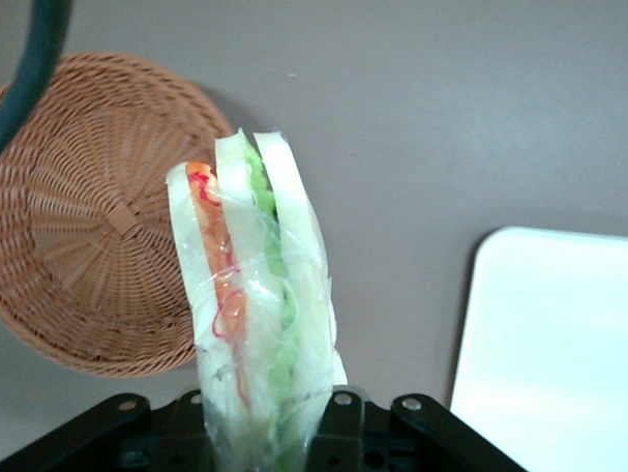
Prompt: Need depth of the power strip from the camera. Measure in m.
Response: no power strip in this image

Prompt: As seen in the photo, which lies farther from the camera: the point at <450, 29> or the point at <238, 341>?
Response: the point at <450, 29>

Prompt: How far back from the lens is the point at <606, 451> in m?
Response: 0.396 metres

